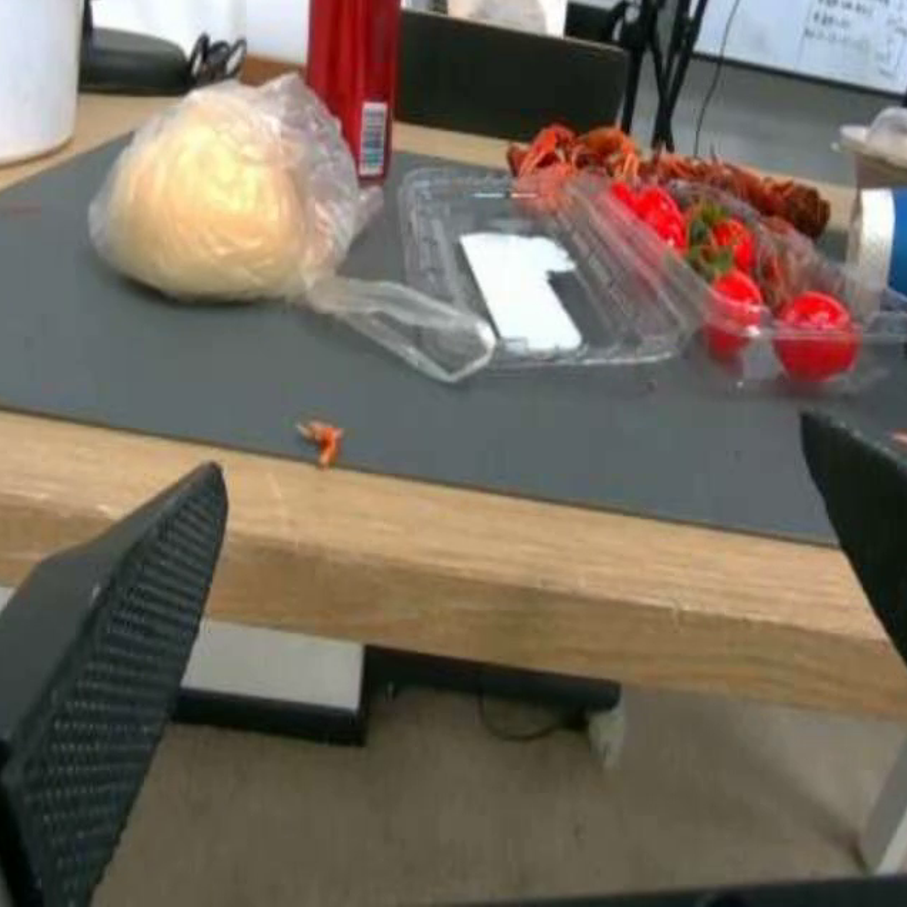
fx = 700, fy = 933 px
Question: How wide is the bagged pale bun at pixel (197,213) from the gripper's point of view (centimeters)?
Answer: 8 cm.

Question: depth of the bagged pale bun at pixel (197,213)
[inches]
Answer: 10 in.

